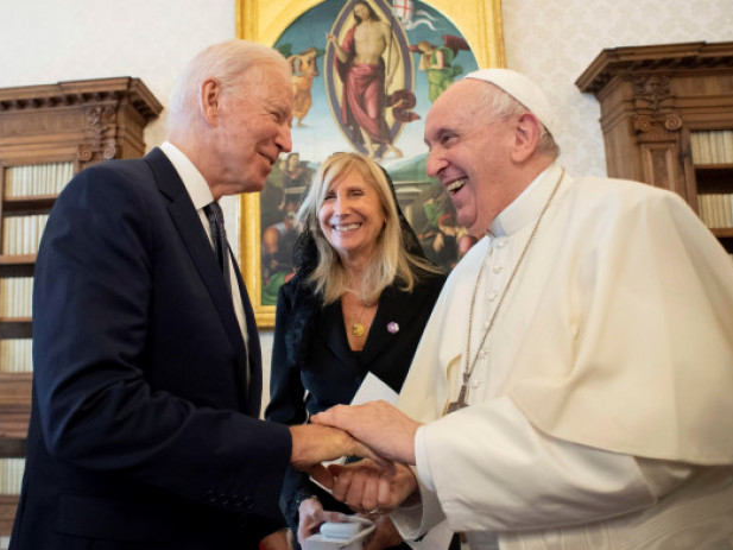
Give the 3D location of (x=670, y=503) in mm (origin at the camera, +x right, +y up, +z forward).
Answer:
(610, -458, 1162)

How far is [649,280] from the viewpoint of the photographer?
3.85 feet

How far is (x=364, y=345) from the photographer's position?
2115mm

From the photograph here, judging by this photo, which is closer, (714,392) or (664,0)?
(714,392)

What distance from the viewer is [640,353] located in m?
1.11

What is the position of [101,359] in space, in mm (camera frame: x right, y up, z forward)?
(-463, -147, 1024)

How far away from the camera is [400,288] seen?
2225 mm

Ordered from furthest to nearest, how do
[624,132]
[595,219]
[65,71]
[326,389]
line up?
1. [65,71]
2. [624,132]
3. [326,389]
4. [595,219]

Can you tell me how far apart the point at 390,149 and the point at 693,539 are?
354 centimetres

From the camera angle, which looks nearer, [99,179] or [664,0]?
[99,179]

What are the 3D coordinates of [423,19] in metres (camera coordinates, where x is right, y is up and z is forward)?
(0.43, 1.93, 4.40)

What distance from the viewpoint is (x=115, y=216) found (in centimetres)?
114

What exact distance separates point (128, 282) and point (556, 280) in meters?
0.90

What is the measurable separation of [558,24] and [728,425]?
407 cm

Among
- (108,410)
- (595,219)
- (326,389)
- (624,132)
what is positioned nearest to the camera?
(108,410)

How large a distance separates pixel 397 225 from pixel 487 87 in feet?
2.68

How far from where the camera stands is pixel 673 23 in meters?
4.38

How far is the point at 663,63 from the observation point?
387cm

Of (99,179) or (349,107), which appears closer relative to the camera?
(99,179)

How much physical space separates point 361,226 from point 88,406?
145cm

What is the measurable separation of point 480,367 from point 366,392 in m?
0.49

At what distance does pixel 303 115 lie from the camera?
4.42m

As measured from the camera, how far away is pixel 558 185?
163 centimetres
